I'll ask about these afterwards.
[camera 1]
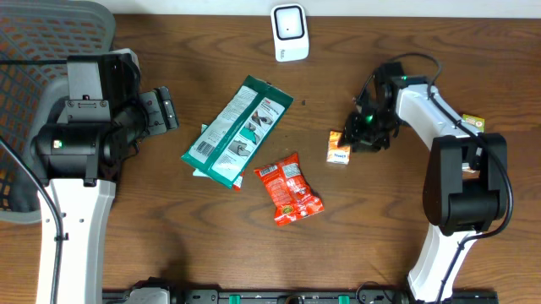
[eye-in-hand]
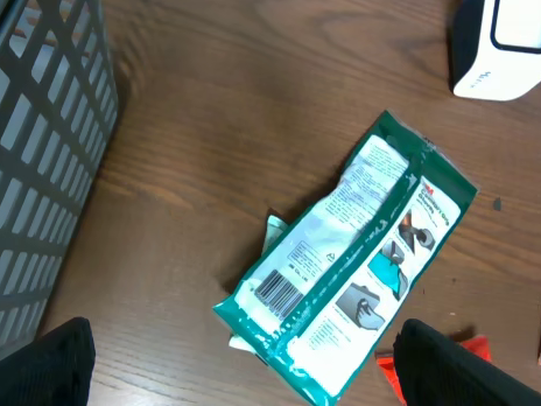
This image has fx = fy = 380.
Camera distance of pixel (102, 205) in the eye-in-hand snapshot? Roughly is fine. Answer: 372 mm.
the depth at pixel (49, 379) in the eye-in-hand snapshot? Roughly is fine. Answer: 75 mm.
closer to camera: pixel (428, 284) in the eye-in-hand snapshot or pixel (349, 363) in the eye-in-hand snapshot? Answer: Pixel (349, 363) in the eye-in-hand snapshot.
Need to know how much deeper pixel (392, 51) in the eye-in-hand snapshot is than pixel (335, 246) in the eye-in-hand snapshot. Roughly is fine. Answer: 105 mm.
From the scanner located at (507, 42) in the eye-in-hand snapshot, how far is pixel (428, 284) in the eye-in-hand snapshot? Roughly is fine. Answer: 269 mm.
